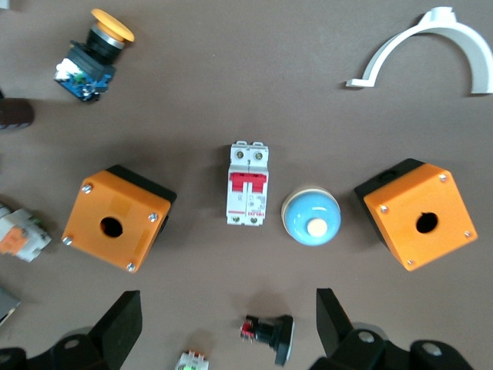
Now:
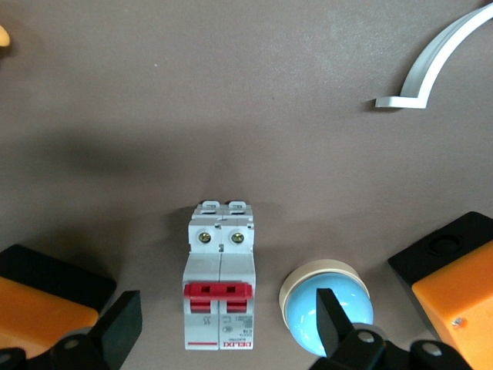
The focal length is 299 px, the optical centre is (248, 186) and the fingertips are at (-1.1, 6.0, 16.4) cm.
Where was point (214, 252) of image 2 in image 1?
[244, 164]
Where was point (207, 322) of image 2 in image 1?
[240, 199]
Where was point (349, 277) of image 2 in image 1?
[327, 195]
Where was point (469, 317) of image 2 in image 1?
[390, 207]
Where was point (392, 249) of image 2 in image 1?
[356, 181]
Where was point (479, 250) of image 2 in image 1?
[406, 174]
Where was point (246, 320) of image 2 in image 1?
[261, 199]
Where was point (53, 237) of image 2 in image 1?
[141, 161]
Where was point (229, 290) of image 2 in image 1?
[254, 178]
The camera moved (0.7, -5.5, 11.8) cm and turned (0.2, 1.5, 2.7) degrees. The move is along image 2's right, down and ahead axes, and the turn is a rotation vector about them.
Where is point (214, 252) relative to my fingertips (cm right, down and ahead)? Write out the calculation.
In image 1: (244, 164)
Lens distortion: small
Corrected for the turn = (244, 164) rotated by (-0.2, -1.5, -2.7) degrees = (235, 165)
Shift in y = 165 - 252 = -87 px
Pixels from centre = 165 - 186 = -21 px
Depth = (focal length · move down - pixels from centre · move ahead) / shift = (299 · (-5.5) - (-21) · 11.8) / (-87) = (-1644.5 - (-247.8)) / (-87) = -1396.7 / (-87) = 16.1 cm
Right of the camera = (x - centre x) · depth / focal length = (214 - 248) · 16.1 / 299 = -1.8 cm
Down from the camera = (y - centre y) · depth / focal length = (252 - 186) · 16.1 / 299 = 3.6 cm
From the fingertips = (right, down, depth) - fingertips = (-1.8, 3.6, 16.1) - (-1.1, 6.0, 16.4) = (-0.7, -2.4, -0.3) cm
Would closing now pinch that exact spot? no
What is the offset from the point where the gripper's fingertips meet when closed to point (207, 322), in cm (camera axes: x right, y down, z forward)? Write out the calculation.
In image 1: (240, 199)
Lens distortion: small
Corrected for the turn = (240, 199) rotated by (-0.2, -1.5, -2.7) degrees = (233, 201)
Shift in y = 201 - 322 = -121 px
Pixels from centre = 201 - 186 = 15 px
Depth = (focal length · move down - pixels from centre · move ahead) / shift = (299 · (-5.5) - 15 · 11.8) / (-121) = (-1644.5 - 177) / (-121) = -1821.5 / (-121) = 15.1 cm
Right of the camera = (x - centre x) · depth / focal length = (207 - 248) · 15.1 / 299 = -2.1 cm
Down from the camera = (y - centre y) · depth / focal length = (322 - 186) · 15.1 / 299 = 6.9 cm
From the fingertips = (right, down, depth) - fingertips = (-2.1, 6.9, 15.1) - (-1.1, 6.0, 16.4) = (-1.0, 0.9, -1.3) cm
Would closing now pinch that exact spot? yes
